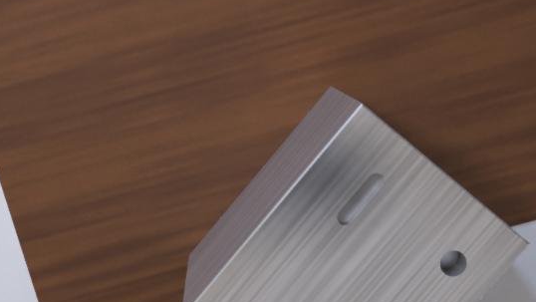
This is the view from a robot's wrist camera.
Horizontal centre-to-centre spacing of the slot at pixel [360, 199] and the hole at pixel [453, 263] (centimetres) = 3.1 centimetres
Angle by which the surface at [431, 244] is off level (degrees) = 0 deg
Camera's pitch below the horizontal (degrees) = 80 deg
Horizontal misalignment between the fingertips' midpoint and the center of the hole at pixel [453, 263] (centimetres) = 5.3 centimetres
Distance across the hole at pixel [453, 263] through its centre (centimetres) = 0.7 centimetres
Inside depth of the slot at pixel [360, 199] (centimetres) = 0.3 centimetres
